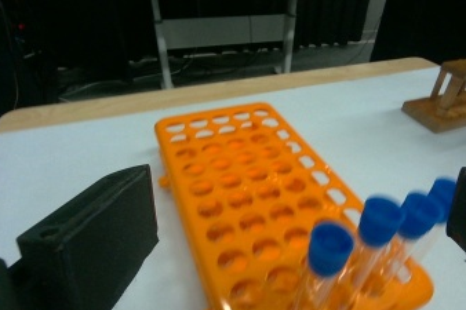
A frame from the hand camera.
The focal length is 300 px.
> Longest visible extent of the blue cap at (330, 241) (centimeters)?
2.1
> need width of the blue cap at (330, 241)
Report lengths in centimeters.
1.4
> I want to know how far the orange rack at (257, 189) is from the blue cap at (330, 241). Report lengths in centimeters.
12.0
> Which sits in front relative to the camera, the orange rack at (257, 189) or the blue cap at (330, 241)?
blue cap
